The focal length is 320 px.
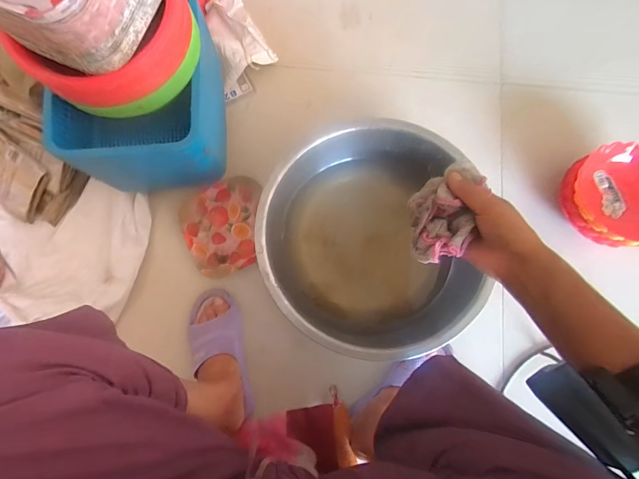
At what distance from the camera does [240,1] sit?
2.440 ft

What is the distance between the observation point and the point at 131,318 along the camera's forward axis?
2.061 ft

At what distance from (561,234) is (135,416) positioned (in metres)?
1.015

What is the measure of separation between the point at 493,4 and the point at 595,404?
0.939 metres

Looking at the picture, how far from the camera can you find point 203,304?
0.606 metres

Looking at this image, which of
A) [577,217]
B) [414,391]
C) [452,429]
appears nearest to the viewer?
[452,429]

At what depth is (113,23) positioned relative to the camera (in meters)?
0.338

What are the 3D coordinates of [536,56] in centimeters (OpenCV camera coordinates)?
(51.0, -43.2, 75.9)

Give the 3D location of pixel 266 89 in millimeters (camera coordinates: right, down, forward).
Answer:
(-121, -341, 716)

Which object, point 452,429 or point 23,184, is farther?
point 23,184

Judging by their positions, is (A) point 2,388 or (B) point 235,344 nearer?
(A) point 2,388

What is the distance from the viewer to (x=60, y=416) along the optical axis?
233 millimetres

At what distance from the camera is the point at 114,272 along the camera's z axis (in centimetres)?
60.3

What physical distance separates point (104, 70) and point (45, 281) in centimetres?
45.8

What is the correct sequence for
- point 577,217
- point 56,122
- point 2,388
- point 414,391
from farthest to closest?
point 577,217 → point 56,122 → point 414,391 → point 2,388

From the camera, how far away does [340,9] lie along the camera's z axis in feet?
2.466

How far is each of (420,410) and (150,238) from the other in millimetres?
568

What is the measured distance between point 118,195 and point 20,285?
0.250 metres

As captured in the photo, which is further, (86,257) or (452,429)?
(86,257)

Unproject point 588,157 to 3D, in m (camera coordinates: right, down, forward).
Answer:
(0.549, -0.168, 0.667)

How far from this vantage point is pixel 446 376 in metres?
0.377

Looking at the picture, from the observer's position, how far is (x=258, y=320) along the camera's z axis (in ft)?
2.029

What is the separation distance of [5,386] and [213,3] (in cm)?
82.1
